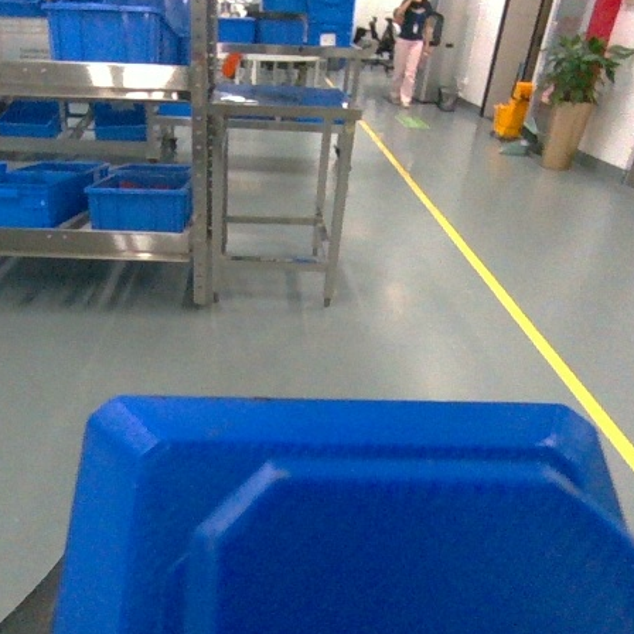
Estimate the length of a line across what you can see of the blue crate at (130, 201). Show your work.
Real size ~ 35.5 cm
Edges: (89, 201), (190, 201)
Apparent size = 190 - 89 = 101 px
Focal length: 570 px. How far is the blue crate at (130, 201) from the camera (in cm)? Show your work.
Distance = focal length * real size / apparent size = 570 * 35.5 / 101 = 200.3 cm
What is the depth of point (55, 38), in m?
1.735
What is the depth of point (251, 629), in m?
0.054
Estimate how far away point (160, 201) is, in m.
2.027
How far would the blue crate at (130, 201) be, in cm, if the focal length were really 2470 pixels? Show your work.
Distance = focal length * real size / apparent size = 2470 * 35.5 / 101 = 868.2 cm
